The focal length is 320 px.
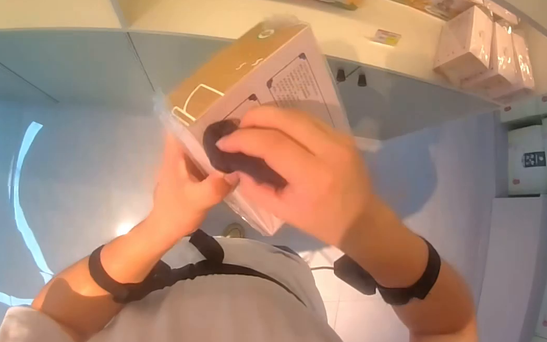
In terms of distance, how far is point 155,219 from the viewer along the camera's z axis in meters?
0.310

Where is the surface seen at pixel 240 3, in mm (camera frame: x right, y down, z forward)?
(-73, -380, 656)

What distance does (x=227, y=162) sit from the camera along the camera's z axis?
0.788ft

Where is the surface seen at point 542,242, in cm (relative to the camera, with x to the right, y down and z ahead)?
(150.6, 42.7, 128.9)

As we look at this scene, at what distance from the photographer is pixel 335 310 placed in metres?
1.585

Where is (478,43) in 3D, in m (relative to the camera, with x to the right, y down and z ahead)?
(0.494, -0.292, 0.607)

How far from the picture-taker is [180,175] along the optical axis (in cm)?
30.1

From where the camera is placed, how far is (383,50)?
0.705 m

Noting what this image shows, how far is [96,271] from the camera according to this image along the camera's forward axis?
1.044 ft

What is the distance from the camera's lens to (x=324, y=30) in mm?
679

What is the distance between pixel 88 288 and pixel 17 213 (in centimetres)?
206.1

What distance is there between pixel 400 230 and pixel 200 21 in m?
0.605

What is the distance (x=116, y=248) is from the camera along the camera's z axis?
1.054 feet

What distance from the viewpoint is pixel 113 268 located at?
1.029ft

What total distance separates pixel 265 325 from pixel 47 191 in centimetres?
169.3
